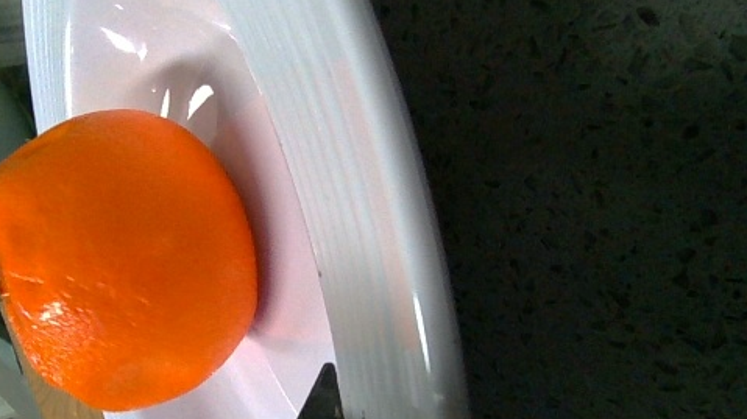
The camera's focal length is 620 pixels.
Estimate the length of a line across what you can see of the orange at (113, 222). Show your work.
Actual size ≈ 6.5 cm
Opposite edges: (85, 114), (160, 400)
Size in pixels = √((160 - 85)² + (400 - 114)²) = 296 px
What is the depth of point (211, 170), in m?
0.14
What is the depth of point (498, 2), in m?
0.09
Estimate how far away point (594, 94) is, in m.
0.09
